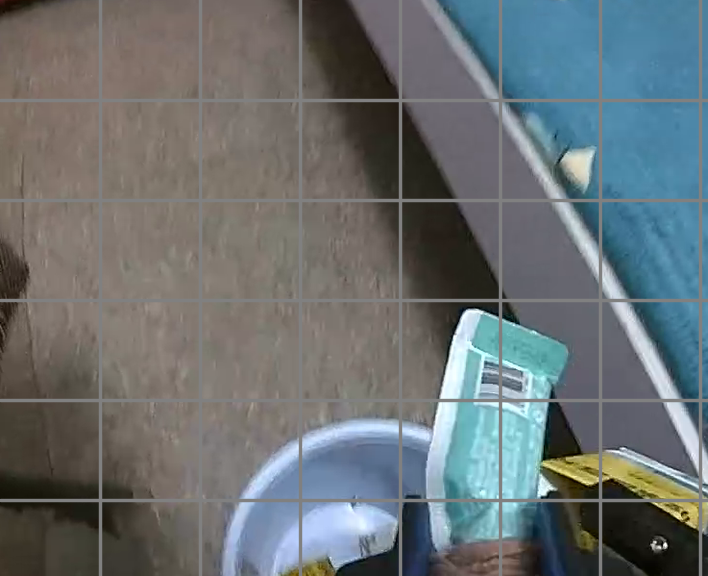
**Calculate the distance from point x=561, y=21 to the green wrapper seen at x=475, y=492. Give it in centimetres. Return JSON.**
{"result_cm": 52.7}

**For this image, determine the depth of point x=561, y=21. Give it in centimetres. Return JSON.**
{"result_cm": 51.3}

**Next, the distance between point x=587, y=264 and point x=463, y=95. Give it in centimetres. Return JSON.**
{"result_cm": 20.9}

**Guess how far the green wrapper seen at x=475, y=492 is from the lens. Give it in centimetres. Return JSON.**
{"result_cm": 11.9}

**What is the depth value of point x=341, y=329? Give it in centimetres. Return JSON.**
{"result_cm": 79.6}

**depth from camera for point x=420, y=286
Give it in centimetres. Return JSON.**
{"result_cm": 84.0}

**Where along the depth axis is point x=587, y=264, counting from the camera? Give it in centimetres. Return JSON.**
{"result_cm": 40.2}

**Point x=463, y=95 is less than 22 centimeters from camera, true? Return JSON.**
{"result": false}

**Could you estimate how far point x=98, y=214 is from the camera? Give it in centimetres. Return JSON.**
{"result_cm": 84.6}

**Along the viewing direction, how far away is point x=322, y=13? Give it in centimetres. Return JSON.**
{"result_cm": 113.6}

